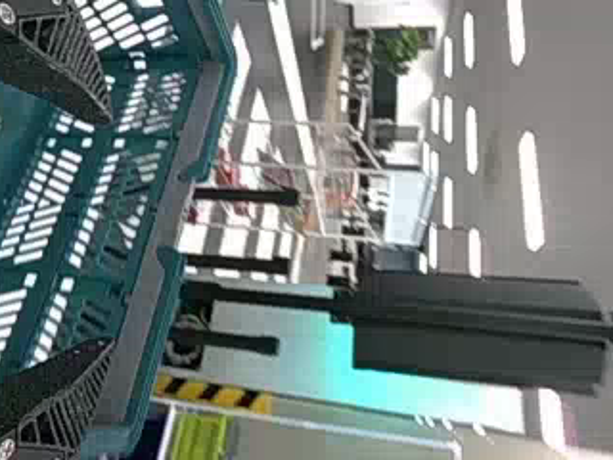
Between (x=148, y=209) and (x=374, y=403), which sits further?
(x=374, y=403)

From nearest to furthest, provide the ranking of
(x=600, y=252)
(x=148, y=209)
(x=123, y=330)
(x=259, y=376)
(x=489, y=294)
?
(x=123, y=330)
(x=148, y=209)
(x=489, y=294)
(x=259, y=376)
(x=600, y=252)

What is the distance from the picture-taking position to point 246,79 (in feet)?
12.570

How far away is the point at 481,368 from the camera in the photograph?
1.296 meters

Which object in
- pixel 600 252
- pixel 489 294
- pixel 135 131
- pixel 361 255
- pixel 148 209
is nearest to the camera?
pixel 148 209

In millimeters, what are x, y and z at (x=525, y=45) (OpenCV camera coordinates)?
(2658, -2255, 5212)

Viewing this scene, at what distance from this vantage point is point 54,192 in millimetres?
451

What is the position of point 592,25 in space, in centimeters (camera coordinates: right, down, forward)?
(236.9, -169.8, 359.5)

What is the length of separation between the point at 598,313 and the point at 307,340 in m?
1.200

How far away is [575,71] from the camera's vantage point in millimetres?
3769

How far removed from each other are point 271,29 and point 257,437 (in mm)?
4092

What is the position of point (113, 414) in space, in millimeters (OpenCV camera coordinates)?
(-161, 155, 336)

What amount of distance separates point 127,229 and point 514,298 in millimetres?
1224

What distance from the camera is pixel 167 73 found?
0.501 metres

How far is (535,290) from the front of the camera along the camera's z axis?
1336 millimetres

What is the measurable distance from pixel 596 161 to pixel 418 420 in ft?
8.270

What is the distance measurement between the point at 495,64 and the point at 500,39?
1.273ft

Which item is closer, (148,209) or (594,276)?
(148,209)

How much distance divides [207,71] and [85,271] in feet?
0.879

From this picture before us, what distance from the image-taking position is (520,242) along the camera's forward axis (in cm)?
453.2

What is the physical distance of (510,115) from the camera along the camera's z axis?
5452mm

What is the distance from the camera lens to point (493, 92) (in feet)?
20.843

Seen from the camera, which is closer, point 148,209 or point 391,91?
point 148,209
